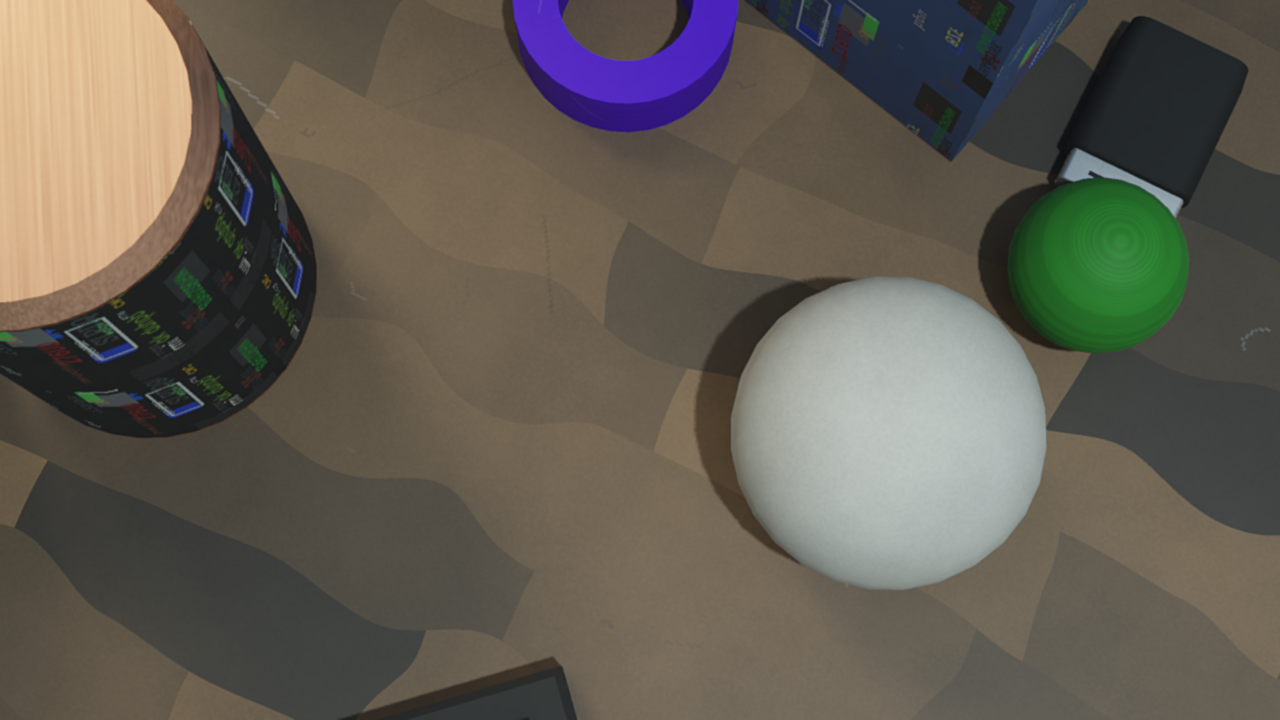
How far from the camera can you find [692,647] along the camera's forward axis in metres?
0.400

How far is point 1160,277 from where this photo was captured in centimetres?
38.3

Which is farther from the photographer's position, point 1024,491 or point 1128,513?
point 1128,513

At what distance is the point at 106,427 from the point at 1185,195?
0.254 metres

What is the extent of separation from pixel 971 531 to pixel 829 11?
0.420ft

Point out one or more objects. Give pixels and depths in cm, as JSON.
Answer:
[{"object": "ball", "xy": [888, 433], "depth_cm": 34.4}]

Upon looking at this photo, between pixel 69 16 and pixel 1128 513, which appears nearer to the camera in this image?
pixel 69 16

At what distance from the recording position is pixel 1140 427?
0.412 metres

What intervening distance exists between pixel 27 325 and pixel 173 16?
6.1cm

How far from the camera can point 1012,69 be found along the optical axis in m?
0.392

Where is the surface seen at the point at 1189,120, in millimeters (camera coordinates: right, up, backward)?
(130, 57, -418)

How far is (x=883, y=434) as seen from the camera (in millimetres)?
344

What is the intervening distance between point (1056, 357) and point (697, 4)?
0.388 feet

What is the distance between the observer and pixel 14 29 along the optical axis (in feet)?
1.033

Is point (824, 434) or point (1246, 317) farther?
point (1246, 317)

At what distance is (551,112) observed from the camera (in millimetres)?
429

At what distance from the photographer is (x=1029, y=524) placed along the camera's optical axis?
16.02 inches

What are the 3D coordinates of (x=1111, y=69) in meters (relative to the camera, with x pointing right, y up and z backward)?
(0.113, 0.069, -0.422)
